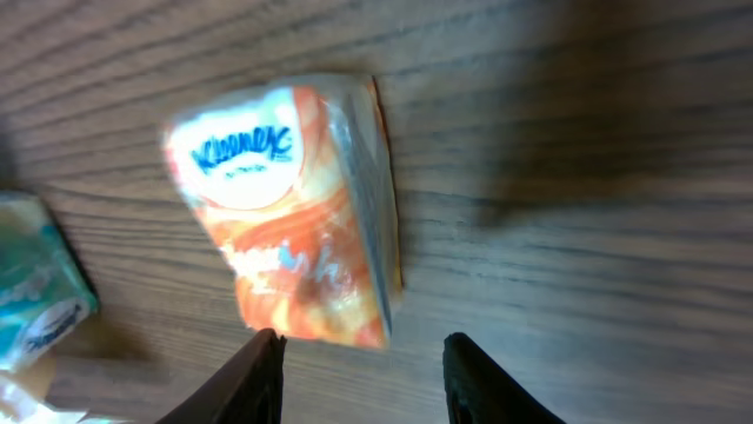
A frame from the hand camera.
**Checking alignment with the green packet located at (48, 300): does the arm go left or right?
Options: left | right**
left

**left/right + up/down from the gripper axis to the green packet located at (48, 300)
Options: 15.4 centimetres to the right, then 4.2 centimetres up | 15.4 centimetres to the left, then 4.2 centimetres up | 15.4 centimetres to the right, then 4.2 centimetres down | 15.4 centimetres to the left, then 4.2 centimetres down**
15.4 centimetres to the left, then 4.2 centimetres down

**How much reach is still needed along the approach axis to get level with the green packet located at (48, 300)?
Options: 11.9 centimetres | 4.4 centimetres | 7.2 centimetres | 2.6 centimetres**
7.2 centimetres

